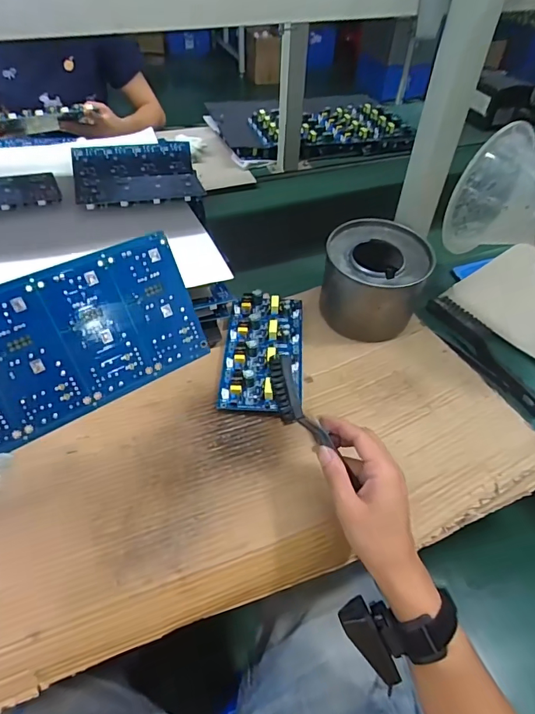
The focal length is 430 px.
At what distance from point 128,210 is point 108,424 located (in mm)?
347

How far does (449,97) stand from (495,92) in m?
0.872

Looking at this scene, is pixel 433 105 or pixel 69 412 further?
pixel 433 105

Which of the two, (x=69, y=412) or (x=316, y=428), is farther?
(x=316, y=428)

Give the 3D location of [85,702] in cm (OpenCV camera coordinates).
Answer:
(-22.9, 43.6, 54.2)

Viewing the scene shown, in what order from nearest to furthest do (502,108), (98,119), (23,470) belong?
(23,470)
(98,119)
(502,108)

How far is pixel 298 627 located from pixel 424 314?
1.550ft

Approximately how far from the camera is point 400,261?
0.593m

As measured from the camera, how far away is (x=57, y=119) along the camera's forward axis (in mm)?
904

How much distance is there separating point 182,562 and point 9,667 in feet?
0.538

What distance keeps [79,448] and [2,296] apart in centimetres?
25.3

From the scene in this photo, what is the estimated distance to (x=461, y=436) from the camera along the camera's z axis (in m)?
0.508

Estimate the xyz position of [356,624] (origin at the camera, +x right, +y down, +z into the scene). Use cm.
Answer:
(8.0, 23.8, 38.3)

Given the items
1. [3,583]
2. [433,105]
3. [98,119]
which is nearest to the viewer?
[3,583]

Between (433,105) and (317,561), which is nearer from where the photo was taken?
(317,561)

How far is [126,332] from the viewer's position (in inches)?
12.71

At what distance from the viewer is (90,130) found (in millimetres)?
962

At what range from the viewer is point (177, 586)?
41.0 cm

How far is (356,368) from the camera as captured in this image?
59.0cm

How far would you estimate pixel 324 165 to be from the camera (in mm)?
1007

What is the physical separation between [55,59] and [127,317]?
1.025 metres

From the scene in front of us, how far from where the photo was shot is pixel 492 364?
0.578m

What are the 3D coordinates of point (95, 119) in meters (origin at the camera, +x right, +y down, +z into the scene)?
(-0.377, -0.521, 0.944)
